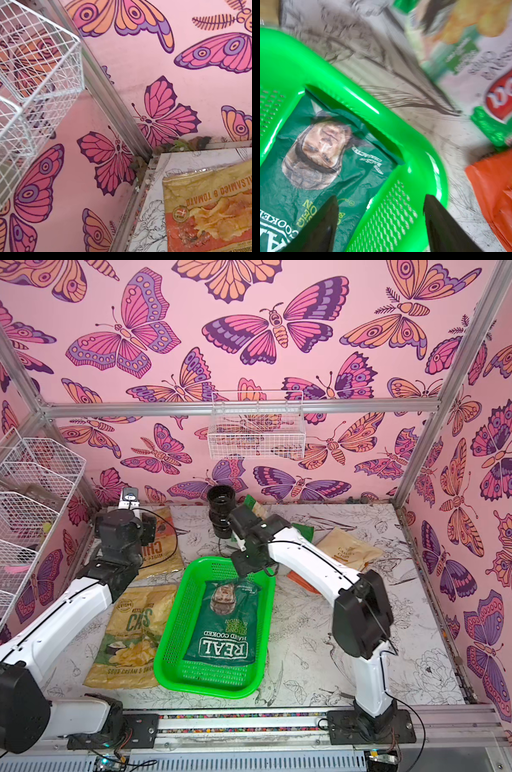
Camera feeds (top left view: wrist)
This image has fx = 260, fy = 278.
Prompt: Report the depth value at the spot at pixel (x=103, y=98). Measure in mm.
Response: 551mm

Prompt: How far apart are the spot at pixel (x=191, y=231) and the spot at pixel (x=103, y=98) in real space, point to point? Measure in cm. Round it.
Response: 30cm

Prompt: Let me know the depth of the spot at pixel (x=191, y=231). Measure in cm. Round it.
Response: 40cm

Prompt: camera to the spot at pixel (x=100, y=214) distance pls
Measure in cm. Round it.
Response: 52cm

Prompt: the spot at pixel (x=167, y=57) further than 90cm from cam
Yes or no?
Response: no

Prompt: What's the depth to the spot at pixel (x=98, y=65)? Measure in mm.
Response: 526mm

